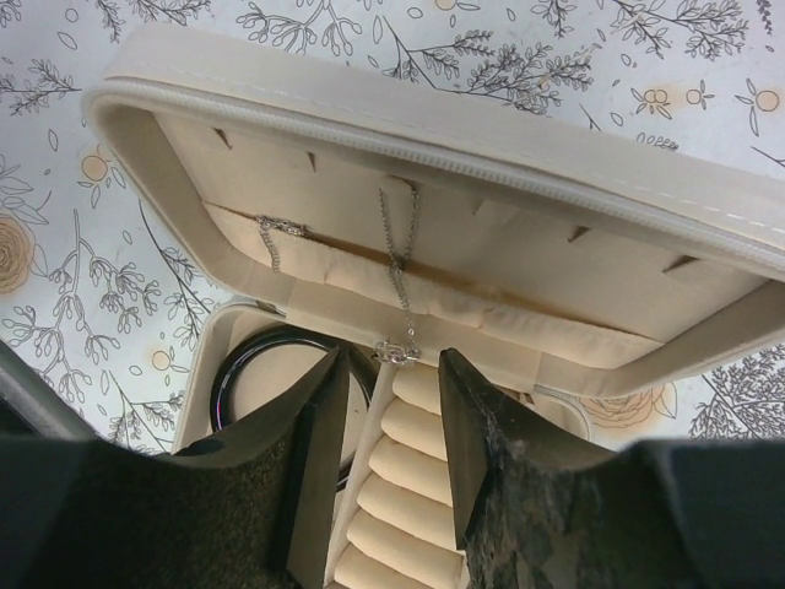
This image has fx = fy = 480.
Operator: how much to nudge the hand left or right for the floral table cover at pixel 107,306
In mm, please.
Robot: left: 134
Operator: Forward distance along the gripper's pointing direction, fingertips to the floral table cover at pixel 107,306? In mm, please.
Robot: 58
